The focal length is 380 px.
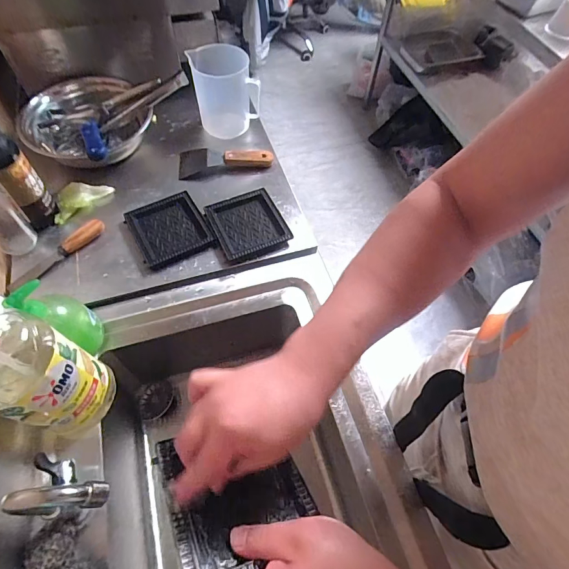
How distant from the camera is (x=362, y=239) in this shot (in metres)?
1.86

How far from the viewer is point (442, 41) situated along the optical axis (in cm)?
175.4

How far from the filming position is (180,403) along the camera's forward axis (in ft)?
2.48

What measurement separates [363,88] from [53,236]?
2.32m

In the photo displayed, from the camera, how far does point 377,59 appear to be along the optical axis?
2435 millimetres

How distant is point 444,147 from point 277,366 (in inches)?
75.65

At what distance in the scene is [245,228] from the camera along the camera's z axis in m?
0.72

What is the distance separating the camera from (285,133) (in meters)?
2.37

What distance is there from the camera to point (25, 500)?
12.42 inches

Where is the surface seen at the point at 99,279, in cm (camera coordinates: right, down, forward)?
(-31.7, -0.8, 64.6)

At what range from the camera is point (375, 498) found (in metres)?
0.49

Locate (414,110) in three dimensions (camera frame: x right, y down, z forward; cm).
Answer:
(72.2, -96.6, 209.5)

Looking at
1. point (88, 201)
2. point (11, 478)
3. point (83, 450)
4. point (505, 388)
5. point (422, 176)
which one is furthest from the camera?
point (422, 176)

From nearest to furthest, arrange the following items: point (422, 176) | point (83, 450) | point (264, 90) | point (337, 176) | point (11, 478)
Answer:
point (11, 478), point (83, 450), point (422, 176), point (337, 176), point (264, 90)

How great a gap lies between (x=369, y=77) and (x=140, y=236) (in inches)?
91.27

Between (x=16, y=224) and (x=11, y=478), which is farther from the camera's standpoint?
(x=16, y=224)

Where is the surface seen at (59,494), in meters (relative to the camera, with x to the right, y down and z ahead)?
(-0.192, 0.180, 0.324)

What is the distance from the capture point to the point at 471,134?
1.68 metres

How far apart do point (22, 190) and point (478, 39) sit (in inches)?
78.64

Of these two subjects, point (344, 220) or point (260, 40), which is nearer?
point (344, 220)

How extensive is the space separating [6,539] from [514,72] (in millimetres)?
2210

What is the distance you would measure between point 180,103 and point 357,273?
759 millimetres

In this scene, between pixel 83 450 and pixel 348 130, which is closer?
pixel 83 450
